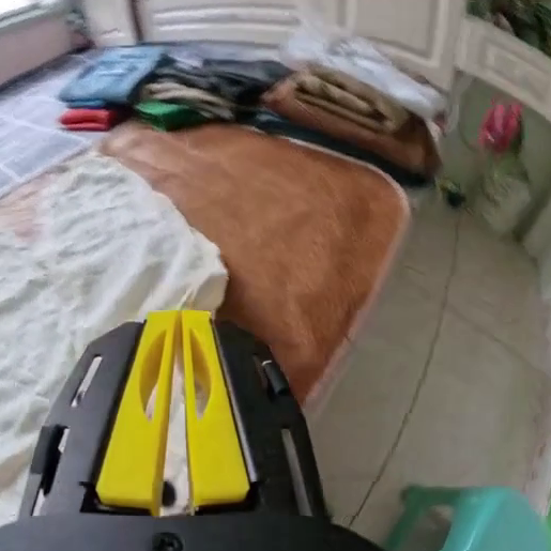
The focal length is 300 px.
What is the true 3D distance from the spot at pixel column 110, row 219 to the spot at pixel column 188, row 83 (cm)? 44.5 centimetres
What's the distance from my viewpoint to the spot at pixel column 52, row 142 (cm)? 57.8 centimetres
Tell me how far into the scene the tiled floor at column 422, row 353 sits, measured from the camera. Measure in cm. 90.7 centimetres
